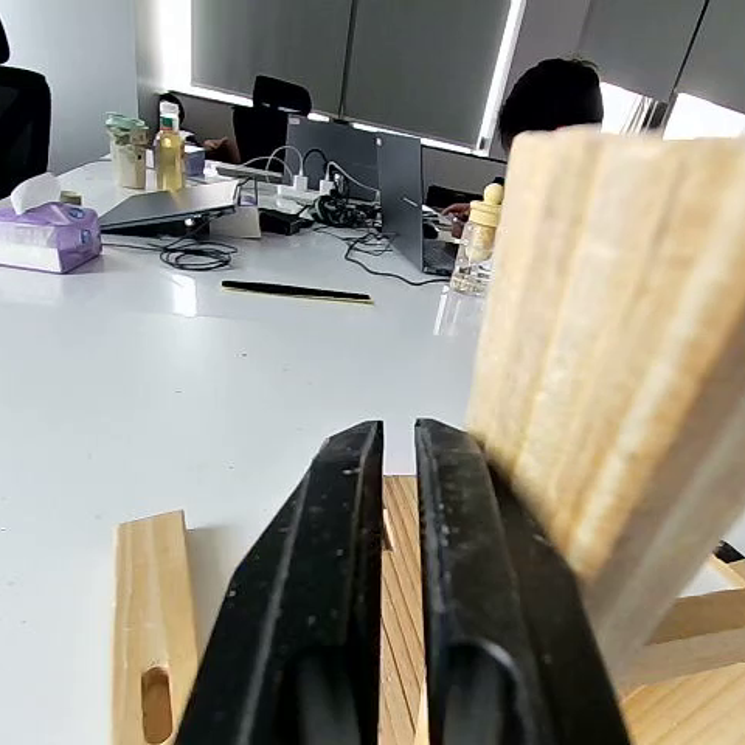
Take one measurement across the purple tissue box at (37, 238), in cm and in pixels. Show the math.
Physical size: about 7.2 cm
Edge pixels: (37, 208), (37, 269)
Apparent size = 269 - 208 = 61 px
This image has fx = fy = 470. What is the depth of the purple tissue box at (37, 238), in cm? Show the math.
Distance = focal length * physical size / apparent size = 470 * 7.2 / 61 = 55.5 cm
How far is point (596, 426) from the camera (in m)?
0.064
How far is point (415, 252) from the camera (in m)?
0.944
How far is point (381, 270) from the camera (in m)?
0.892
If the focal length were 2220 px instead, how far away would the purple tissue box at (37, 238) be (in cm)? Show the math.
Distance = focal length * physical size / apparent size = 2220 * 7.2 / 61 = 262.0 cm
